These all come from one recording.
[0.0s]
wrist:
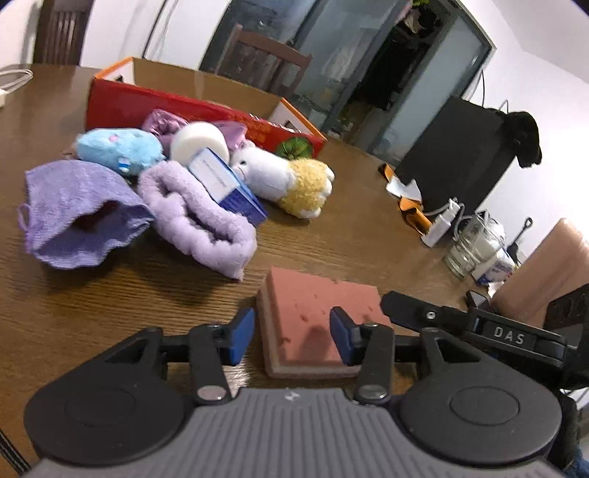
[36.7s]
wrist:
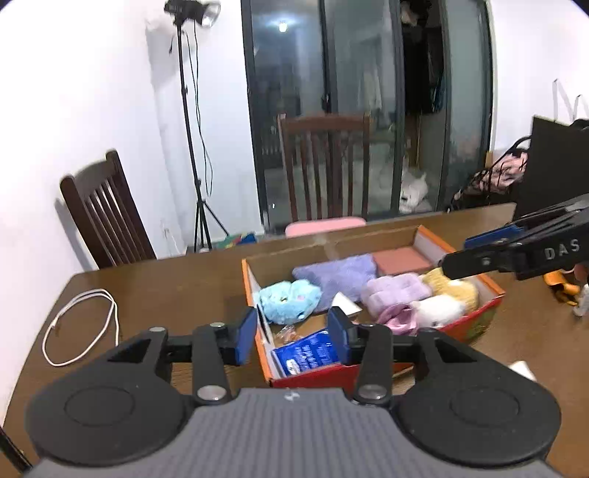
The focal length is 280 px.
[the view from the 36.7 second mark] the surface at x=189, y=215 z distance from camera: 182 cm.
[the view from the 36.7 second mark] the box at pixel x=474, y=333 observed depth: 31 cm.
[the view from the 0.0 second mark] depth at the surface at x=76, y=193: 12 cm.
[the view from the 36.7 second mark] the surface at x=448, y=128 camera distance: 200 cm.
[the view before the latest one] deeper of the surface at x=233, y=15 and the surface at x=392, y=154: The surface at x=392, y=154.
